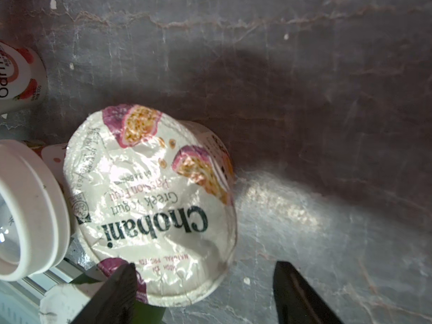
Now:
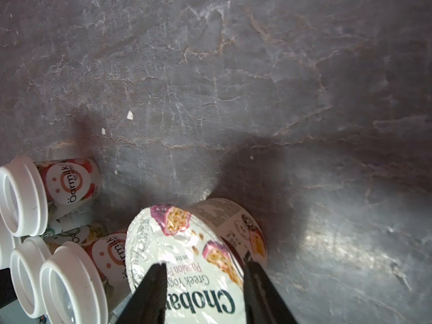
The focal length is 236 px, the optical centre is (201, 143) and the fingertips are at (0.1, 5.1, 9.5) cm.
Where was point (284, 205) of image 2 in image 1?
[318, 99]
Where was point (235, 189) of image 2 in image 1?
[255, 81]
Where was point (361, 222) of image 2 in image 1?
[413, 114]
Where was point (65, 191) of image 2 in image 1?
out of view
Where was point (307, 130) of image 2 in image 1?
out of view
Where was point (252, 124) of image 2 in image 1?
out of view
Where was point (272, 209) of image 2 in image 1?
[302, 105]
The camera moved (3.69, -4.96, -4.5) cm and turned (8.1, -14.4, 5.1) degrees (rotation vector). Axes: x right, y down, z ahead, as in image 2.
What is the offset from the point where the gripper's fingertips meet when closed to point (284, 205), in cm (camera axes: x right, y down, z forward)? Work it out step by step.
Same point in image 1: (318, 99)
Lens distortion: small
Without the rotation = (318, 99) rotated by (-8.1, 14.4, -5.1) degrees = (397, 114)
Disparity in x = 397 - 284 = 113 px
Pixels from centre = 397 - 201 = 196 px
Depth = (focal length × move right - pixels from centre × move ahead) / disparity = (236 × 3.69 - 196 × (-4.5)) / 113 = (870.84 - (-882)) / 113 = 1752.84 / 113 = 15.5 cm
Right of the camera ≈ 5.4 cm
Down from the camera ≈ 3.8 cm
From the fingertips = (right, down, depth) - fingertips = (5.4, 3.8, 15.5) - (0.1, 5.1, 9.5) = (5.3, -1.3, 6.0) cm
Is that point where the fingertips would close? no
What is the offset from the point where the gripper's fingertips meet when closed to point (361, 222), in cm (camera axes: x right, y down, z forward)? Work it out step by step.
Same point in image 1: (413, 114)
Lens distortion: small
Without the rotation = (413, 114) rotated by (-8.1, 14.4, -5.1) degrees = (546, 116)
Disparity in x = 546 - 361 = 185 px
Pixels from centre = 546 - 201 = 345 px
Depth = (focal length × move right - pixels from centre × move ahead) / disparity = (236 × 3.69 - 345 × (-4.5)) / 185 = (870.84 - (-1552.5)) / 185 = 2423.34 / 185 = 13.1 cm
Right of the camera ≈ 8.9 cm
Down from the camera ≈ 4.1 cm
From the fingertips = (right, down, depth) - fingertips = (8.9, 4.1, 13.1) - (0.1, 5.1, 9.5) = (8.8, -1.0, 3.6) cm
Is that point where the fingertips would close? no
